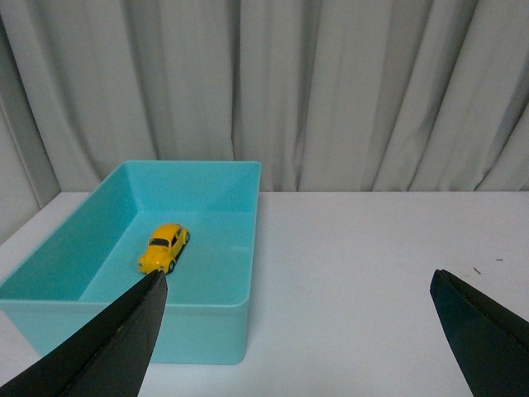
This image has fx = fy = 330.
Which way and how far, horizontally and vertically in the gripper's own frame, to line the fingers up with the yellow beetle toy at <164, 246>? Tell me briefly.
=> Move 14.3 cm left and 20.3 cm down.
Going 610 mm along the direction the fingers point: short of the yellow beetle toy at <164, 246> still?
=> No
